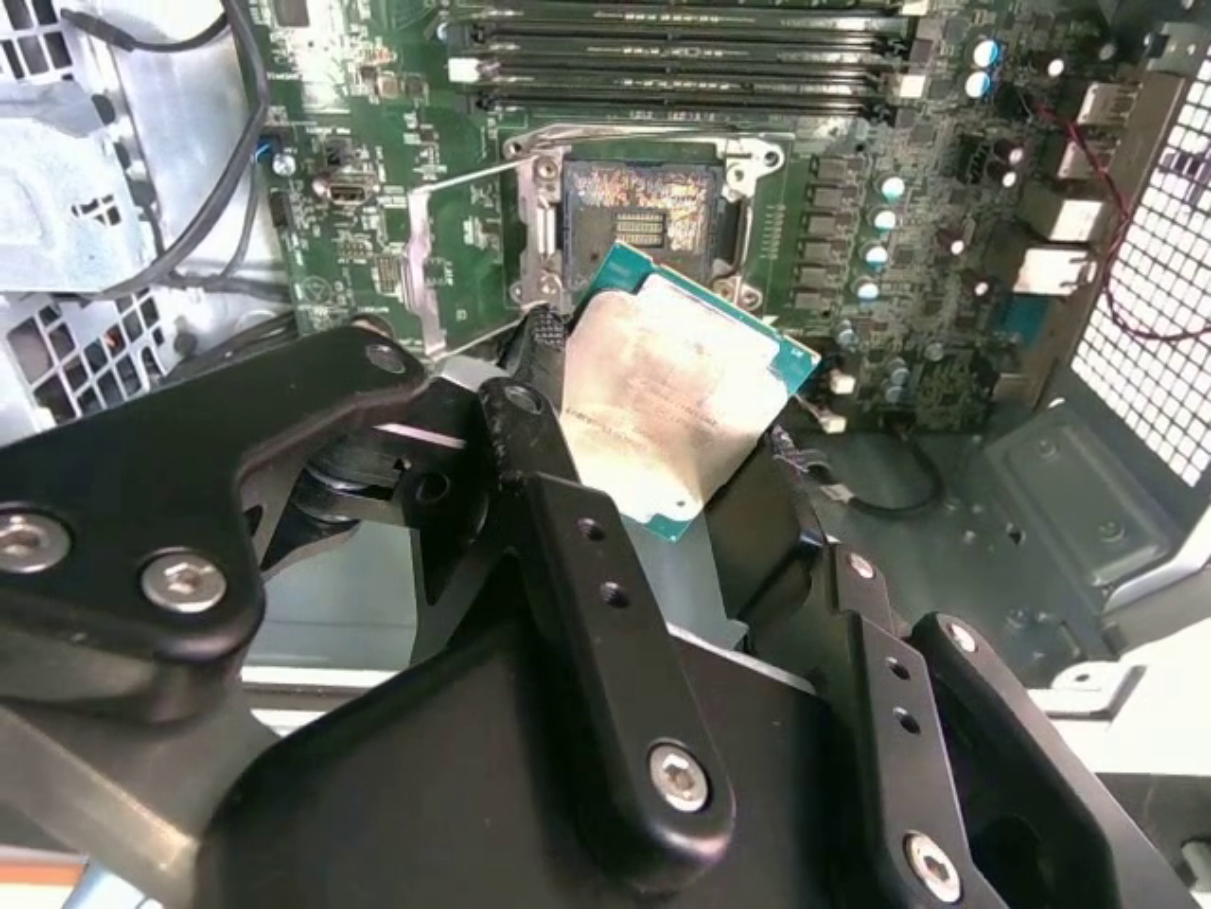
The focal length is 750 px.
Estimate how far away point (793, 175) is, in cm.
27.8
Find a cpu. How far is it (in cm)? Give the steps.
Pixel: (674, 406)
Edge pixels: (566, 343), (750, 452)
Apparent size = √((750 - 566)² + (452 - 343)²) = 214 px
Real size ≈ 4.2 cm
Depth = focal length · real size / apparent size = 750 · 4.2 / 214 = 14.7 cm
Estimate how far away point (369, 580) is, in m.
0.26
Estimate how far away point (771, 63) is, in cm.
25.5
